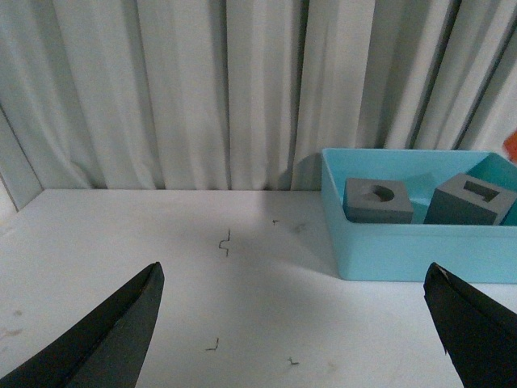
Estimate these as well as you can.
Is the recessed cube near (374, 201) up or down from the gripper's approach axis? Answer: down
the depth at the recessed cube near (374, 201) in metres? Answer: 0.467 m
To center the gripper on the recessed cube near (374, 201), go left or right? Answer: right
